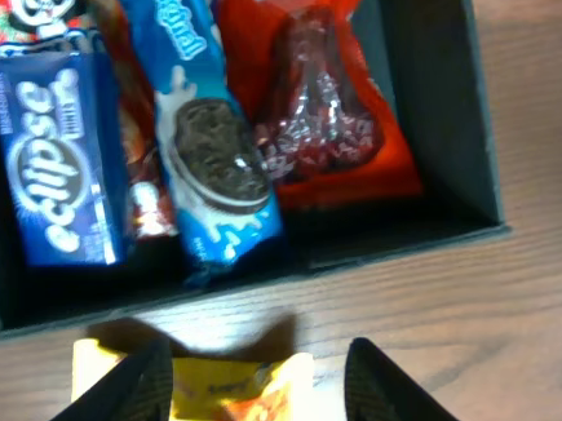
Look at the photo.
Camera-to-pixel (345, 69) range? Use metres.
Its depth is about 0.192 metres.
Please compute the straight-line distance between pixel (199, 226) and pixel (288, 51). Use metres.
Straight line: 0.083 metres.
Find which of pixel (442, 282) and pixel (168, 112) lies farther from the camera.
Pixel (442, 282).
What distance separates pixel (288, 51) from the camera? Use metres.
About 0.178 metres.
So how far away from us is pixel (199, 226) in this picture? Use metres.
About 0.159 metres.
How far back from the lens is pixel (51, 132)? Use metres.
It's 0.142 metres away.
